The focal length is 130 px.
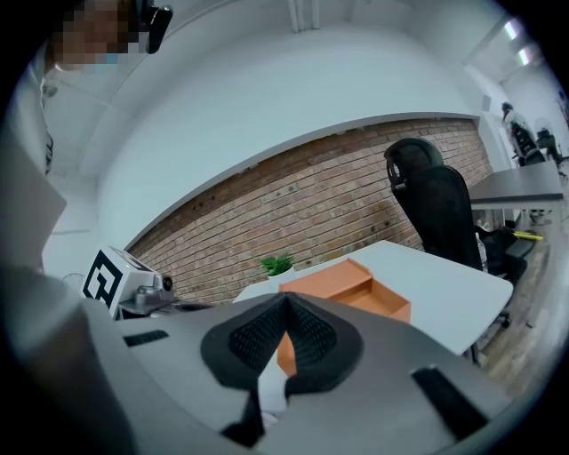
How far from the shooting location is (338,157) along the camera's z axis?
0.76 metres

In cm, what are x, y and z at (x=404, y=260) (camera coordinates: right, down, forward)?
(40.3, 11.6, 36.8)

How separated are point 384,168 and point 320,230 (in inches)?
23.66

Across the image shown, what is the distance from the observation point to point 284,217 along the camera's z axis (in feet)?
2.71

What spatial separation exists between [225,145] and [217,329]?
932 mm

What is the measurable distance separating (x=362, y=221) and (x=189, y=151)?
1.25 metres

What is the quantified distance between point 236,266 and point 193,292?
1.844 feet

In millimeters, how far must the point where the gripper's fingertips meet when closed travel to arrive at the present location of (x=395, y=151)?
650

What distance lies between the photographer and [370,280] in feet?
0.92

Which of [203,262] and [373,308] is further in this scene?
[203,262]

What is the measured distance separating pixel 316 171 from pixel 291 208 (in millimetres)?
276

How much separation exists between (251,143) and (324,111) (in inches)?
18.50

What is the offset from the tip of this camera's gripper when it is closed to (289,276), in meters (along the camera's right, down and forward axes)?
(0.012, 0.128, 0.364)

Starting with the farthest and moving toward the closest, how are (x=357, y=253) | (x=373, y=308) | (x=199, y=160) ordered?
(x=199, y=160) → (x=357, y=253) → (x=373, y=308)

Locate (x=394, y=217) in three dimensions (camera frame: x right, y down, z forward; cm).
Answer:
(69.1, -6.5, 73.7)

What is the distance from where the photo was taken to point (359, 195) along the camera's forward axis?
2.495 ft

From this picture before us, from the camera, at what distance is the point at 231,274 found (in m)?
0.90

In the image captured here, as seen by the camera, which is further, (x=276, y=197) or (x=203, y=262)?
(x=203, y=262)

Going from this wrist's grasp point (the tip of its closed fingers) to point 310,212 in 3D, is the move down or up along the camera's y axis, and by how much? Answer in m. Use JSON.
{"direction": "up", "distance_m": 0.141}

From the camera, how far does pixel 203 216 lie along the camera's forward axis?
900 mm

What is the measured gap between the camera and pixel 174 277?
0.99m

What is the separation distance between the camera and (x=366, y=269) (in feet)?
0.97

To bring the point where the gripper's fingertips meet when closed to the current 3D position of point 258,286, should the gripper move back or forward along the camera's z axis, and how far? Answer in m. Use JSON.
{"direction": "forward", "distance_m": 0.582}

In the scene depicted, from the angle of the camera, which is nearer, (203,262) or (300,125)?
(300,125)

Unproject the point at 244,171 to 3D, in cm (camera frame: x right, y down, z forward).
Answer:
(-28.9, -37.2, 83.9)

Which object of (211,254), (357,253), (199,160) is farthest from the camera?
(211,254)

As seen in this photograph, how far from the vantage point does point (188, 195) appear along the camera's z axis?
31.22 inches
